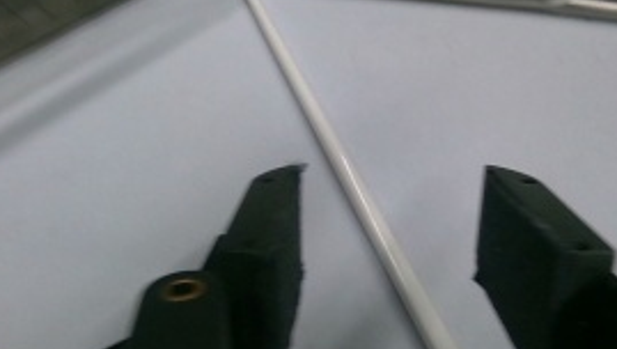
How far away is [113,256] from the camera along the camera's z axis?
0.490 feet

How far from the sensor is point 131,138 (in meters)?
0.17

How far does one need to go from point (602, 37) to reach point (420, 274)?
132 millimetres

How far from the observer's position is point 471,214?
0.514 ft

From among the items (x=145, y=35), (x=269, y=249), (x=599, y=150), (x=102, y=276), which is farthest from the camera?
(x=145, y=35)

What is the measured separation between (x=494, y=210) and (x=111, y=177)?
0.394ft

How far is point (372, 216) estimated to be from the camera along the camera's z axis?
0.16m

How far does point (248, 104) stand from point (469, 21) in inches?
3.80

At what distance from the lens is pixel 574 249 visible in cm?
6.9

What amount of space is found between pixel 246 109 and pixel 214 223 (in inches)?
1.73

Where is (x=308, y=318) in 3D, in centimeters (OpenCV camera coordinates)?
(0.0, 4.0, 14.1)

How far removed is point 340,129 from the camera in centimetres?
17.2

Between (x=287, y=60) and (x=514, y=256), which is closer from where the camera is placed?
(x=514, y=256)

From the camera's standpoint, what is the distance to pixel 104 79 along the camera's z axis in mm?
182

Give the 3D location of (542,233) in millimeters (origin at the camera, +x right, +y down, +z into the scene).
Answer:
(36, 9, 74)

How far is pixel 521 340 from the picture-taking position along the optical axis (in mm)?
82

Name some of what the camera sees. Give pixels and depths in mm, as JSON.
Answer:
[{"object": "chopstick", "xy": [345, 175], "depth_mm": 163}]

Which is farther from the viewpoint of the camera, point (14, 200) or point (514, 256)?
point (14, 200)
